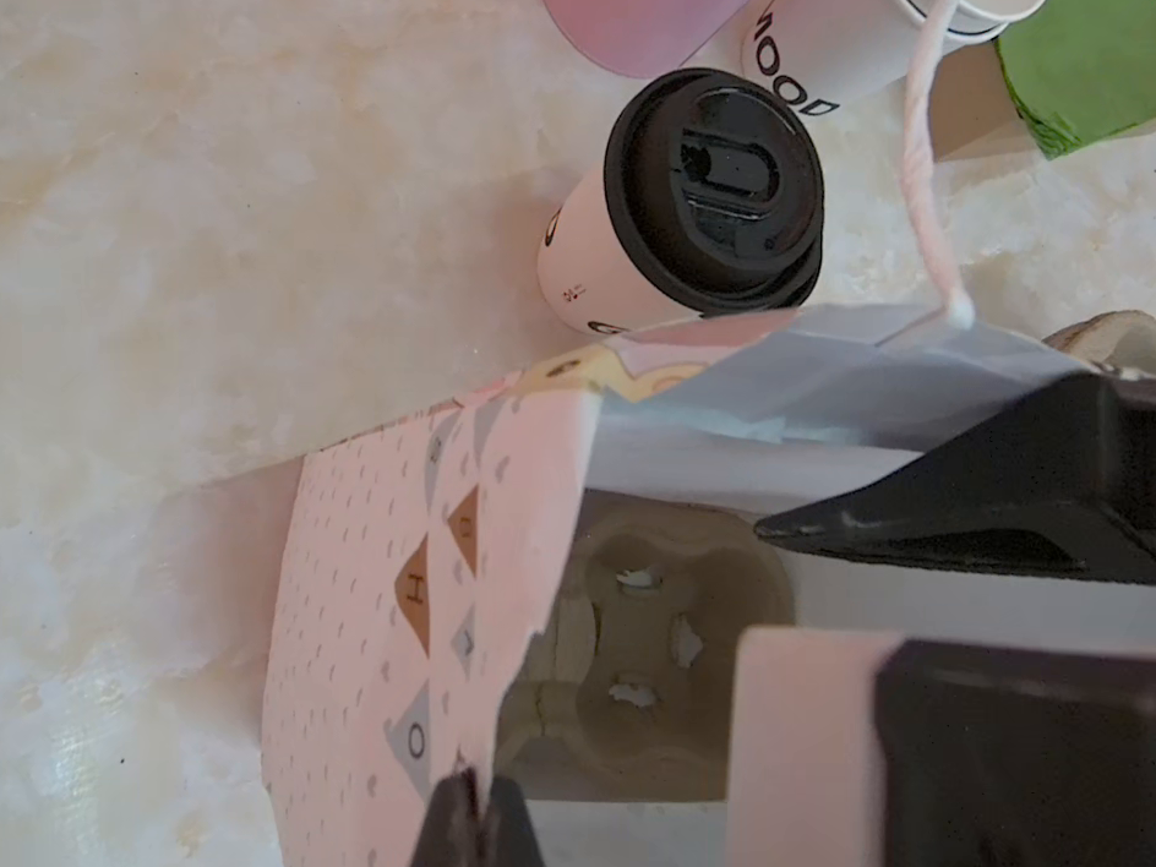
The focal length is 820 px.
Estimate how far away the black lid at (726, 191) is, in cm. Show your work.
Physical size ~ 8.2 cm
Edge pixels: (606, 191), (822, 191)
Size in the image = 822 - 606 = 216 px
Depth = focal length * physical size / size in the image = 820 * 8.2 / 216 = 31.1 cm
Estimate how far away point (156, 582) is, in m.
0.325
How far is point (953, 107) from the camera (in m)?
0.477
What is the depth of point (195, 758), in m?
0.318
